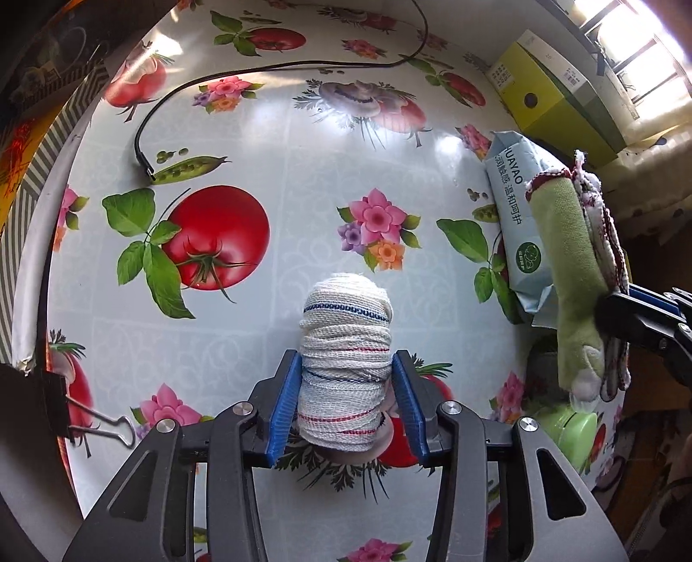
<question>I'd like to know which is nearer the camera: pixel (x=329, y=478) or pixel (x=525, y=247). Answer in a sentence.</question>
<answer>When pixel (x=329, y=478) and pixel (x=525, y=247) are compared by distance to the camera, the closer is pixel (x=329, y=478).</answer>
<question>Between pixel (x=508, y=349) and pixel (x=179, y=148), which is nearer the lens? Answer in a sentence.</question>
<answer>Out of pixel (x=179, y=148) and pixel (x=508, y=349), closest to the camera is pixel (x=179, y=148).</answer>
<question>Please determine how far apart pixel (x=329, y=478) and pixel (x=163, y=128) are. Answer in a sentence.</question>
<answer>Pixel (x=329, y=478) and pixel (x=163, y=128) sit about 10.7 inches from each other.</answer>
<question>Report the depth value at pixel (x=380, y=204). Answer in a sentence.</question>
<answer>Looking through the camera, pixel (x=380, y=204) is about 6.8 inches away.</answer>
